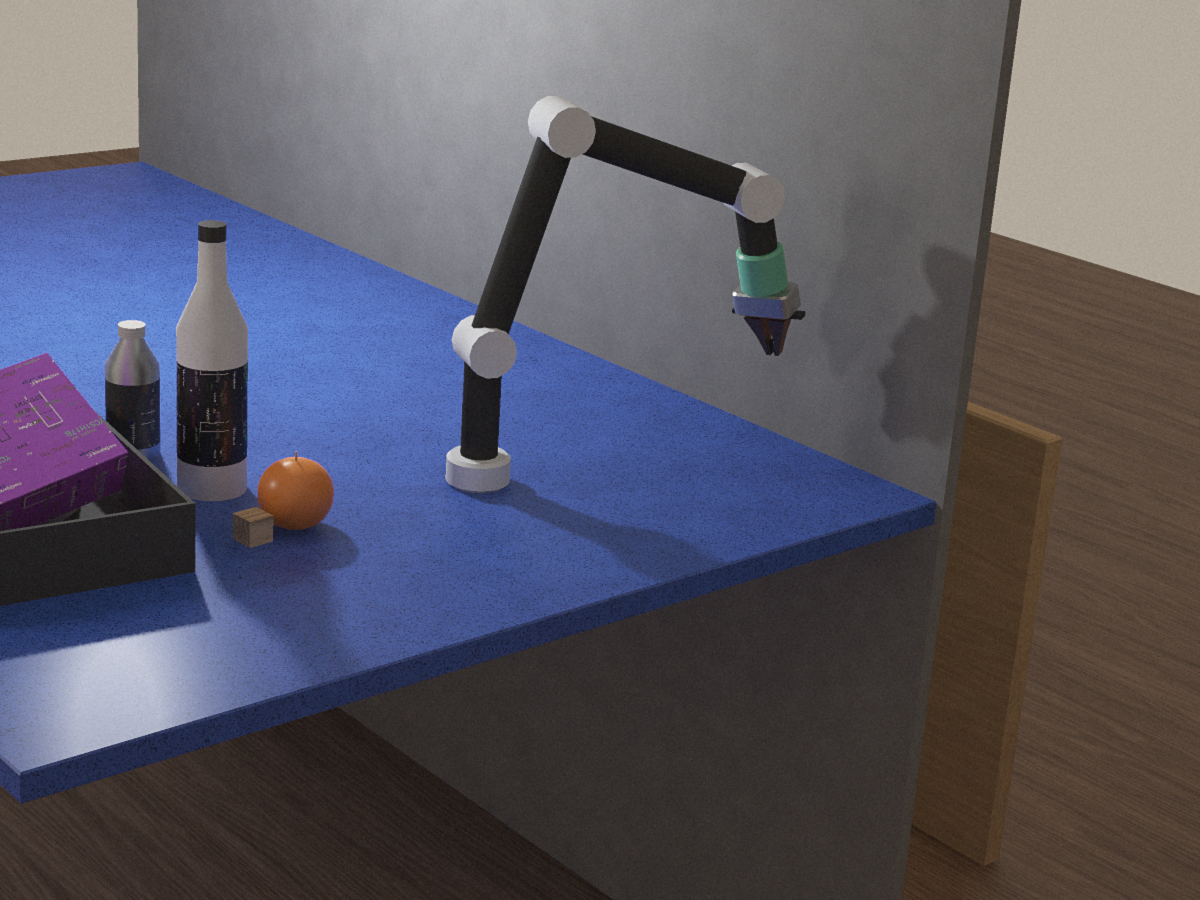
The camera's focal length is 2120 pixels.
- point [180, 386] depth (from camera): 2.28 m
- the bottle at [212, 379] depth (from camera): 2.26 m
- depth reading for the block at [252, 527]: 2.19 m
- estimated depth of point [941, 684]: 3.22 m
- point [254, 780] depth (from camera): 3.33 m
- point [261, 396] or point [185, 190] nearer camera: Point [261, 396]
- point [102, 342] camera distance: 2.80 m
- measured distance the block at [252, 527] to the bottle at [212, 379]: 0.18 m
